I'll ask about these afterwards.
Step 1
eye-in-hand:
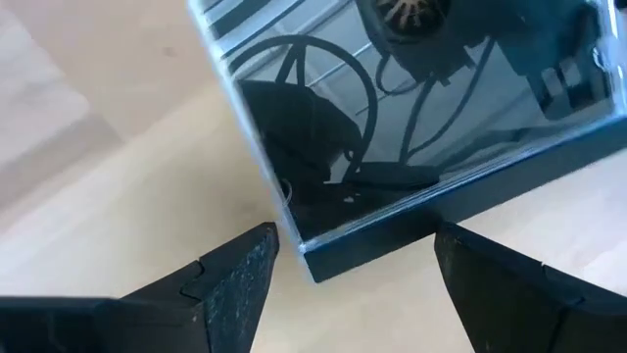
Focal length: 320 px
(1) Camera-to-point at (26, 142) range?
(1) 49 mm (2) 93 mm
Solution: 2
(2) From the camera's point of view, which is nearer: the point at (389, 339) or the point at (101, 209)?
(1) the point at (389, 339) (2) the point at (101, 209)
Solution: 2
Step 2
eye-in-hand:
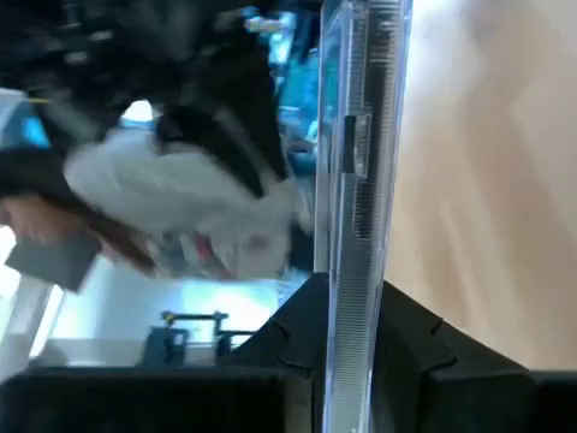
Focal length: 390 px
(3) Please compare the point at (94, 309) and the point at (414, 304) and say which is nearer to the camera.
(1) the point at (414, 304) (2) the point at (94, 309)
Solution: 1
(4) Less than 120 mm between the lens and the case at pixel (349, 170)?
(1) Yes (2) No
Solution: 1
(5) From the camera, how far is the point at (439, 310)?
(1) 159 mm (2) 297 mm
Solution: 2
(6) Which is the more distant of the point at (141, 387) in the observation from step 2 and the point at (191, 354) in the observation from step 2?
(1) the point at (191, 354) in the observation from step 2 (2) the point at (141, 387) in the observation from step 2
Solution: 1
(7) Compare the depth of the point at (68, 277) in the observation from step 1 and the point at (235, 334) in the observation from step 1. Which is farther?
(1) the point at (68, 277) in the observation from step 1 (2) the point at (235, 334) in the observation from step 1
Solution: 1
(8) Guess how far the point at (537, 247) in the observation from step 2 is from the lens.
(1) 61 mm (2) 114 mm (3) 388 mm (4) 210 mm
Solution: 4
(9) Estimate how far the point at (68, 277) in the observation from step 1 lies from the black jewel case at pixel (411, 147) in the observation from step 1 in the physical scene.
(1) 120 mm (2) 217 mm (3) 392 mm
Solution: 1
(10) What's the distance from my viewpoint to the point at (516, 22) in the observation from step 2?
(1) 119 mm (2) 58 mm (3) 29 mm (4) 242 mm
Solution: 4
